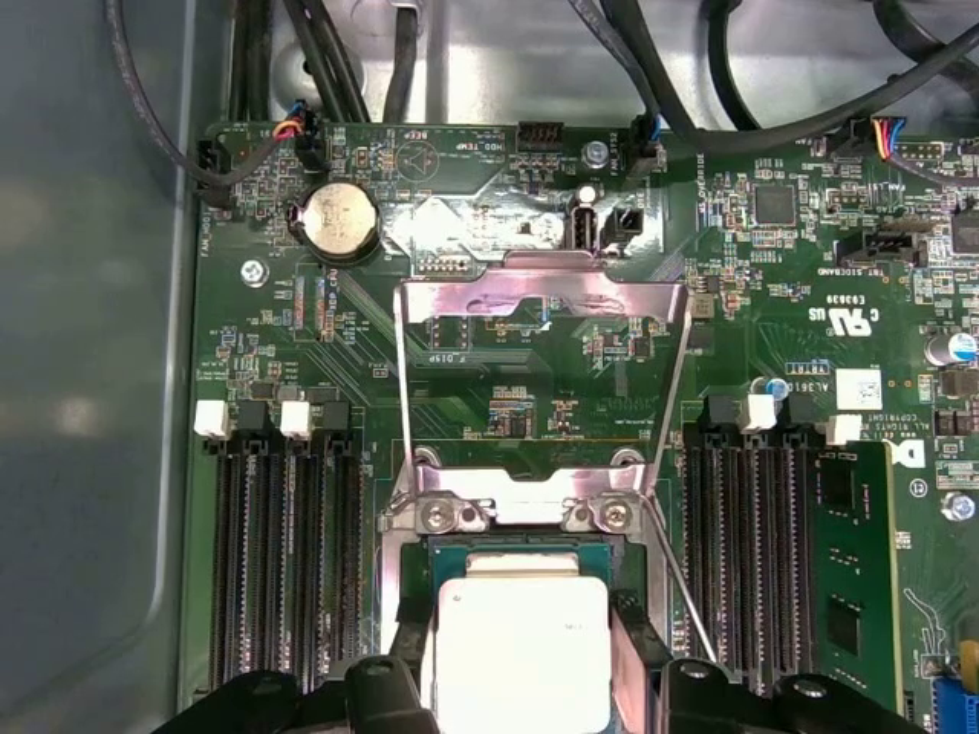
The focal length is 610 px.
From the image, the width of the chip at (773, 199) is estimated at 1.2 cm.
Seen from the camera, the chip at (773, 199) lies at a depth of 17.3 cm.
